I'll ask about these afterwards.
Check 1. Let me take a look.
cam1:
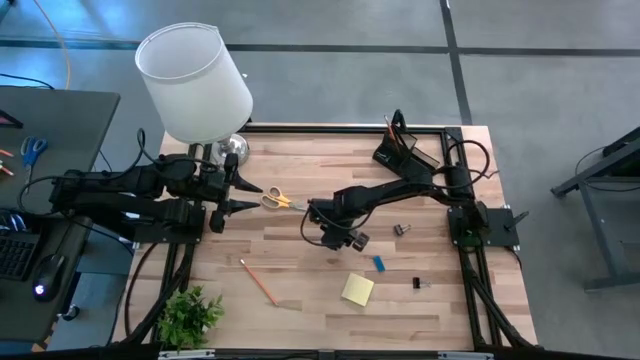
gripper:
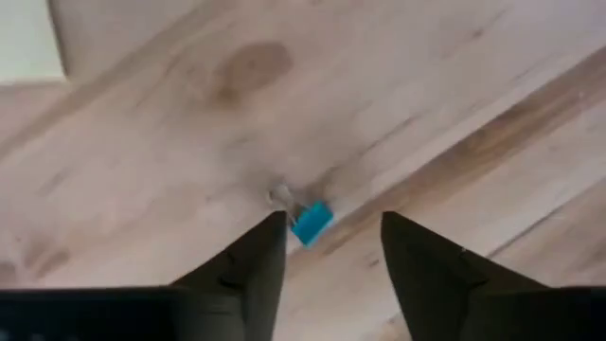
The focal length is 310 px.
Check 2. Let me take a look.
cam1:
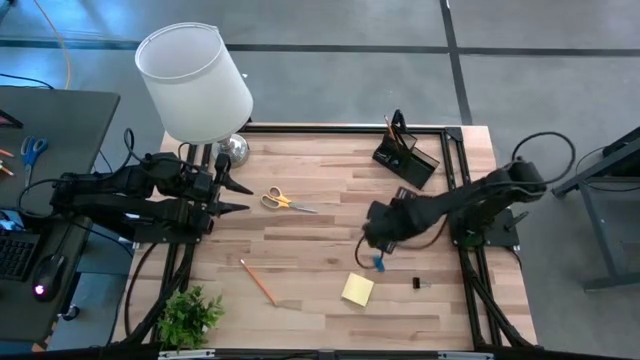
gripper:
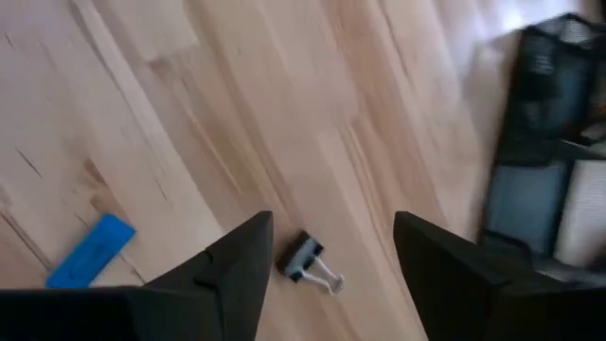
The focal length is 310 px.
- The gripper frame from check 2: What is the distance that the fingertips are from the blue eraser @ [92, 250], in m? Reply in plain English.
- Around 0.158 m to the blue eraser @ [92, 250].
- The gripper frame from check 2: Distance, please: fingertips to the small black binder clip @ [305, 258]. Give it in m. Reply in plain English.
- 0.120 m from the fingertips.
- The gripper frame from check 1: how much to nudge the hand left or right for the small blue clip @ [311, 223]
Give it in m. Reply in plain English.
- Around 0.010 m left.
